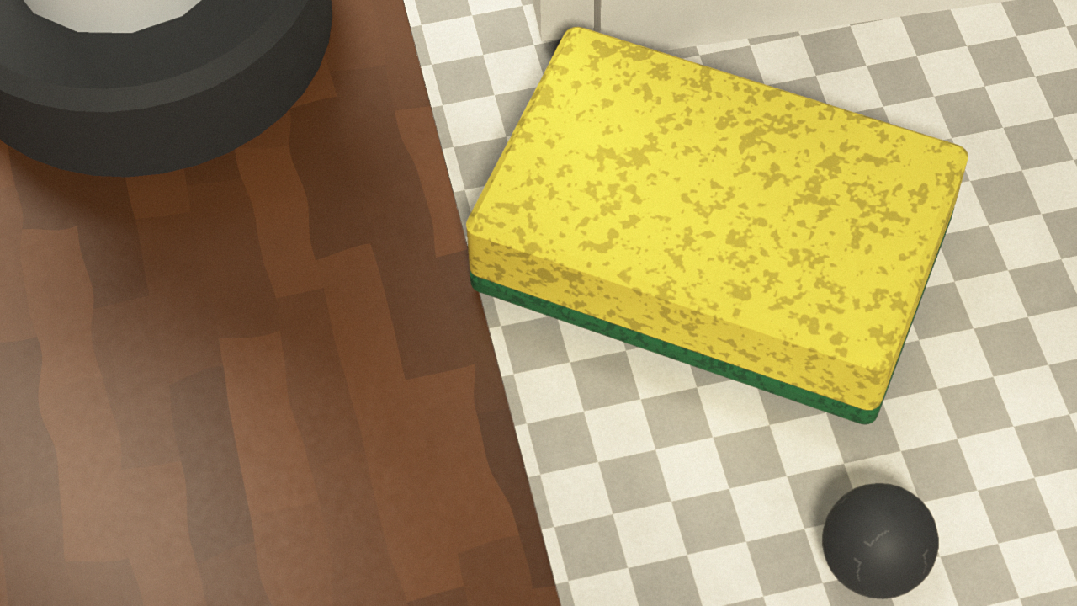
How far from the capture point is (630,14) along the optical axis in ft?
1.736

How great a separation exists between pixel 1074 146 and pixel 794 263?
98 mm

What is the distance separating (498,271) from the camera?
492 mm

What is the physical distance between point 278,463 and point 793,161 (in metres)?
0.141

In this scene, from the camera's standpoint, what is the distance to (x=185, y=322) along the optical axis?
0.504 metres

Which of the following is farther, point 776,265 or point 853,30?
point 853,30

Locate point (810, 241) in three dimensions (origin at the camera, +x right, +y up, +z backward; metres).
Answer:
(0.063, 0.014, -0.478)

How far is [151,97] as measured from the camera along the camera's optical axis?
500mm

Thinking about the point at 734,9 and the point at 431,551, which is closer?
the point at 431,551

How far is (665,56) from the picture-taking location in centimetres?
50.7

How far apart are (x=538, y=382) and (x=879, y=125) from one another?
0.103 meters

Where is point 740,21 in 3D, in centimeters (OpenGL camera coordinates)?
(5.3, 7.4, -53.9)

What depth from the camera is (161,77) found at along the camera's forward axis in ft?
1.640

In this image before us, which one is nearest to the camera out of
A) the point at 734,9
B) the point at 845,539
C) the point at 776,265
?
the point at 845,539

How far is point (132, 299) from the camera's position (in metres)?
0.508

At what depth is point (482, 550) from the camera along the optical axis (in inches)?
18.52

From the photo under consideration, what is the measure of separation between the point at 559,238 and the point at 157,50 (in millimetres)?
111
